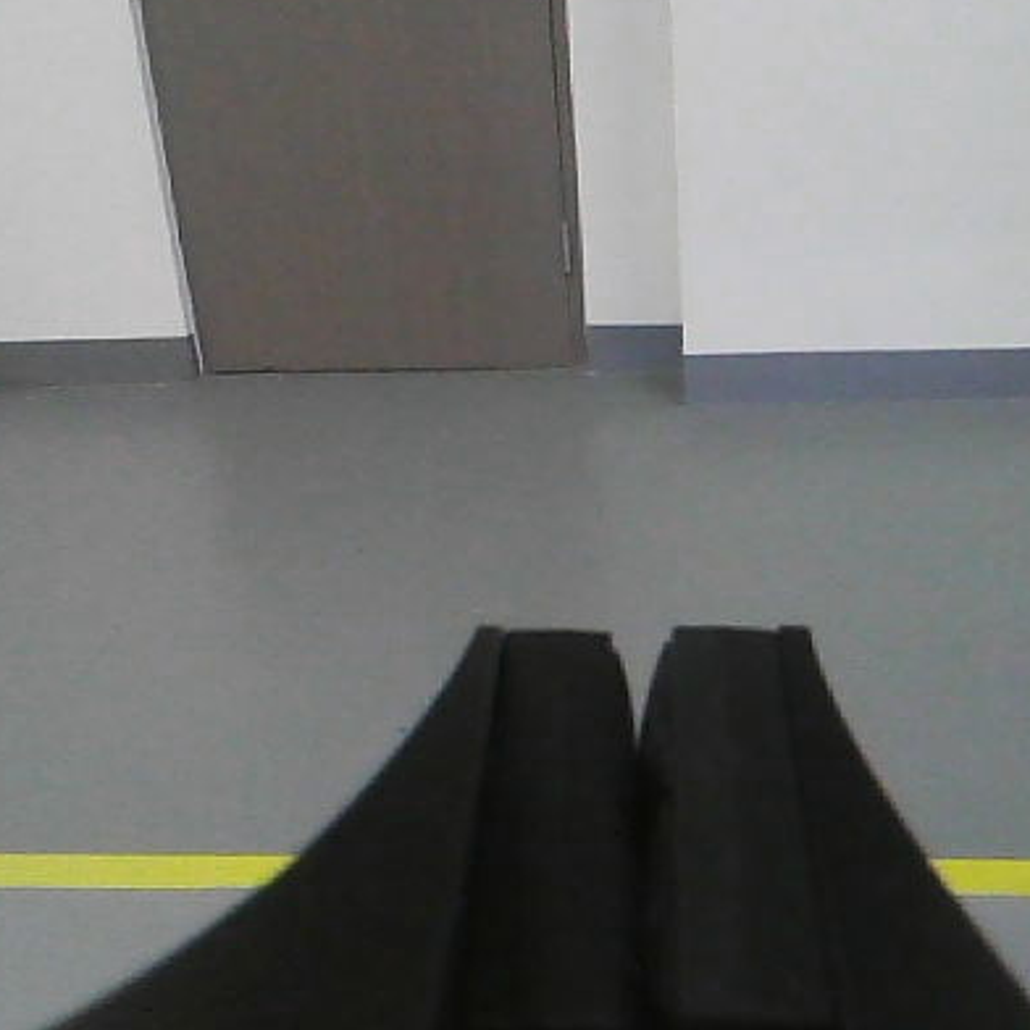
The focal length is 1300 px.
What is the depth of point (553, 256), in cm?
291.4
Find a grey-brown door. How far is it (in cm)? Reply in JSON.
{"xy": [350, 90], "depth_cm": 282.1}
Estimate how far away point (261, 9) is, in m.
2.773
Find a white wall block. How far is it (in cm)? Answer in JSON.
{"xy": [928, 77], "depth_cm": 250.5}
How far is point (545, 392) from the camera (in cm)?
284.8
